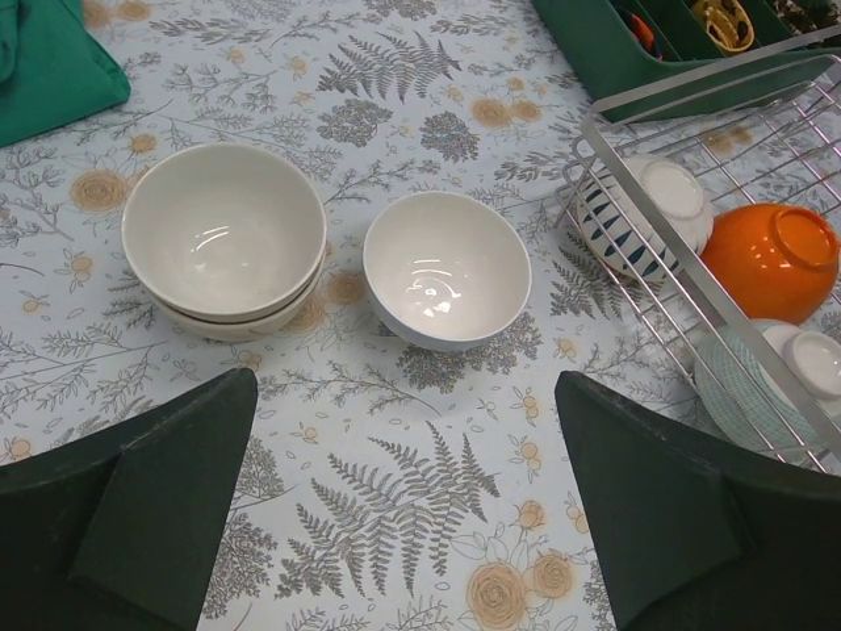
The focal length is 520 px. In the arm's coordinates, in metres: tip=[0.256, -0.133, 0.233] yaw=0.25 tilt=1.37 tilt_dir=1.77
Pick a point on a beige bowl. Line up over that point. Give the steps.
Beige bowl: at (243, 331)
Where the gripper would land: (336, 496)
Offset right in the picture ≈ -0.066 m
Offset up in the picture ≈ 0.084 m
Picture right, in the arm's axes = (cos(yaw), sin(yaw)) = (cos(0.25), sin(0.25)) = (0.969, 0.247)
Picture up, in the arm's axes = (-sin(yaw), cos(yaw)) = (-0.247, 0.969)
Move = offset right · picture right + offset up · picture up = -0.066 · (0.969, 0.247) + 0.084 · (-0.247, 0.969) = (-0.085, 0.065) m
Target = tip + move = (0.256, -0.133) + (-0.085, 0.065) = (0.171, -0.068) m
Length of the move = √((-0.085)² + 0.065²) = 0.107 m
Lined up before moving (within 0.02 m)? 0.107 ≥ 0.02, so no
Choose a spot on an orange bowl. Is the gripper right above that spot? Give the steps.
Orange bowl: at (772, 253)
Where the gripper would land: (336, 496)
Offset right in the picture ≈ 0.319 m
Offset up in the picture ≈ 0.180 m
Picture right, in the arm's axes = (cos(yaw), sin(yaw)) = (cos(0.25), sin(0.25)) = (0.969, 0.247)
Picture up, in the arm's axes = (-sin(yaw), cos(yaw)) = (-0.247, 0.969)
Move = offset right · picture right + offset up · picture up = 0.319 · (0.969, 0.247) + 0.180 · (-0.247, 0.969) = (0.265, 0.253) m
Target = tip + move = (0.256, -0.133) + (0.265, 0.253) = (0.521, 0.120) m
Length of the move = √(0.265² + 0.253²) = 0.366 m
Lined up (within 0.02 m)? 0.366 ≥ 0.02, so no
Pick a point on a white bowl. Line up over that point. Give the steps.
White bowl: at (226, 222)
Where the gripper would land: (336, 496)
Offset right in the picture ≈ -0.090 m
Offset up in the picture ≈ 0.162 m
Picture right, in the arm's axes = (cos(yaw), sin(yaw)) = (cos(0.25), sin(0.25)) = (0.969, 0.247)
Picture up, in the arm's axes = (-sin(yaw), cos(yaw)) = (-0.247, 0.969)
Move = offset right · picture right + offset up · picture up = -0.090 · (0.969, 0.247) + 0.162 · (-0.247, 0.969) = (-0.127, 0.135) m
Target = tip + move = (0.256, -0.133) + (-0.127, 0.135) = (0.129, 0.002) m
Length of the move = √((-0.127)² + 0.135²) = 0.185 m
Lined up before moving (within 0.02 m)? 0.185 ≥ 0.02, so no
